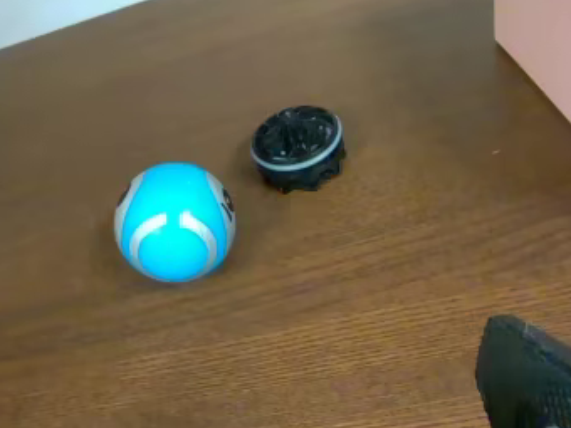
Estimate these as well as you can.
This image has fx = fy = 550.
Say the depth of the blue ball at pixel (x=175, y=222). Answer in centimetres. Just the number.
25.0
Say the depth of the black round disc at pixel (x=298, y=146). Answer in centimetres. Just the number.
30.4
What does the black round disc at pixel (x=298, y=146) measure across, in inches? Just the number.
2.0
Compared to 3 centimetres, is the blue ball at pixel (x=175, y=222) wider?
yes
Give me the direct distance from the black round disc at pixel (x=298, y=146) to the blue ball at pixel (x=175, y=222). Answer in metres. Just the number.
0.090
